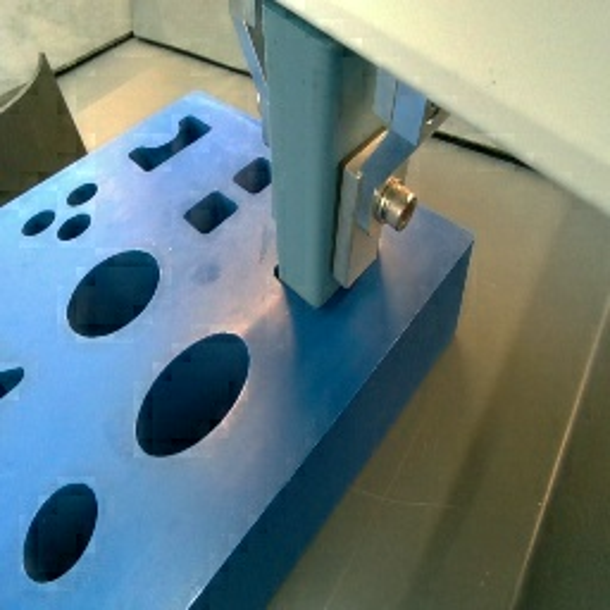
1. Looking at this photo, what's the depth of the surface at (337, 89)? Round it.
roughly 4 inches
2. Need the farther of the surface at (251, 237) and the surface at (289, 163) from the camera.
the surface at (251, 237)
3. For this image, determine the depth of the surface at (39, 399). Round it.
roughly 6 inches
4. which one is more distant the surface at (384, 477) or the surface at (163, 182)
the surface at (163, 182)
5. What's the spatial distance between the surface at (384, 477) and the surface at (251, 237)? Round it.
roughly 4 inches
